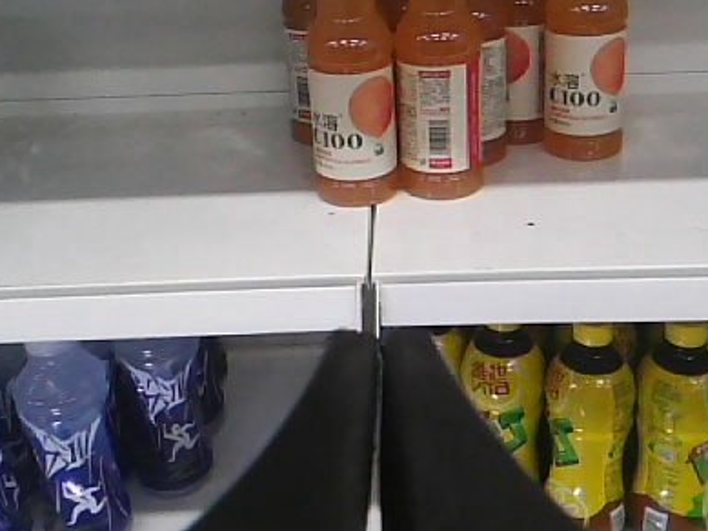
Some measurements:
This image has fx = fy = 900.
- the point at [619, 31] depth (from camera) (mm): 690
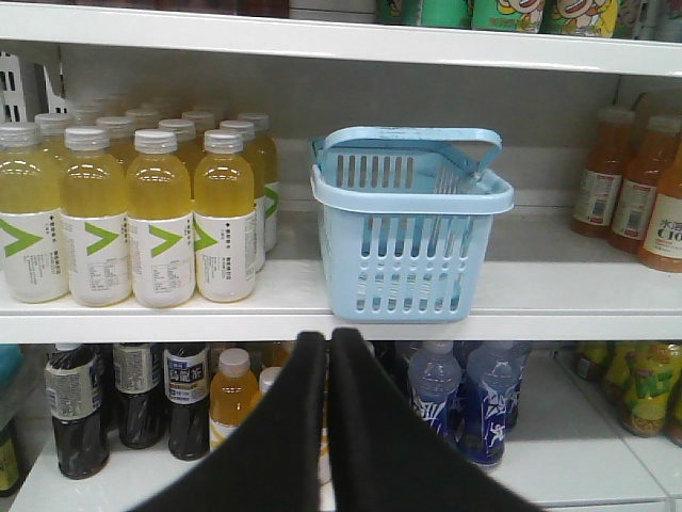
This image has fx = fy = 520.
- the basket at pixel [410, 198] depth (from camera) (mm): 483
